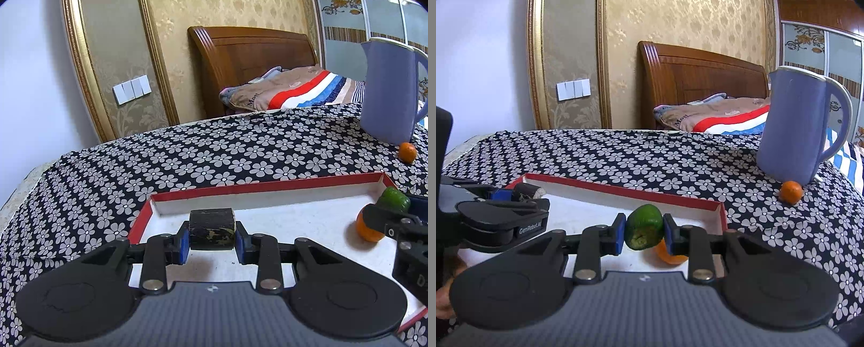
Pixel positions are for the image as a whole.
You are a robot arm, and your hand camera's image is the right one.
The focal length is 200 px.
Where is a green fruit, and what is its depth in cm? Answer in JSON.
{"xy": [643, 229], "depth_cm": 12.3}
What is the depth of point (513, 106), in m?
0.840
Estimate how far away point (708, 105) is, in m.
1.208
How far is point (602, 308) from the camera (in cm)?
4.2
